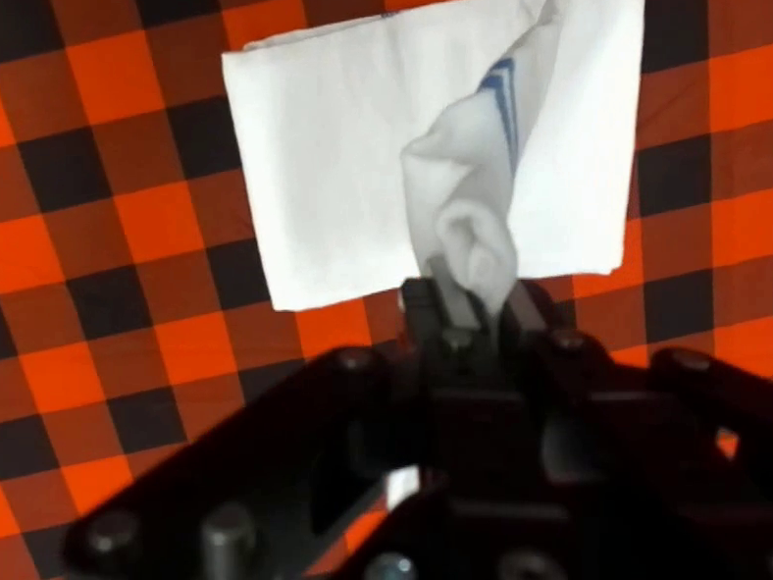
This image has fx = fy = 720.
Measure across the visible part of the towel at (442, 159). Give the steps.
True size ≈ 20.6 cm
Endpoints: (248, 196), (635, 124)
Apparent size = sqrt((635 - 248)^2 + (196 - 124)^2) = 394 px
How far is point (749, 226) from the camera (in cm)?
40.9
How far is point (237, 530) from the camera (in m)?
0.087
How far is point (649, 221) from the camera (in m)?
0.407
